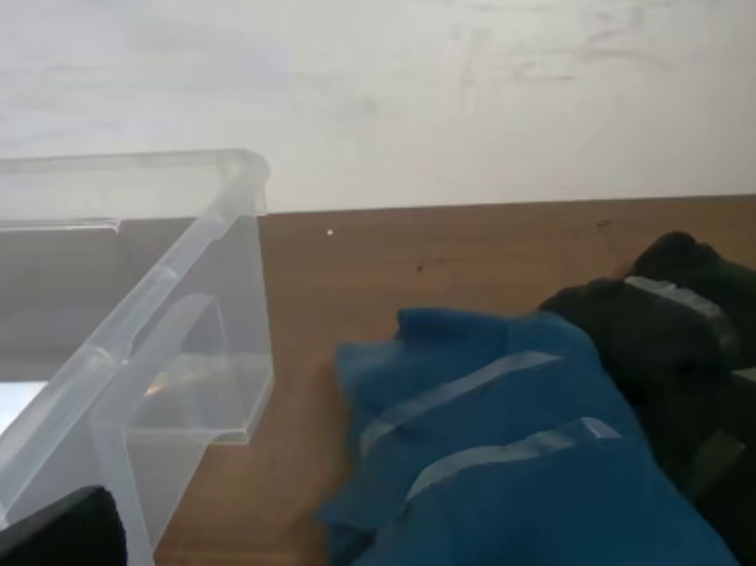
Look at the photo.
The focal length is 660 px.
How far is the blue garment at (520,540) from the fingertips, broken down into sideways, up-down and forward-back?

Right by 2.5cm; down by 8.3cm; forward by 7.7cm

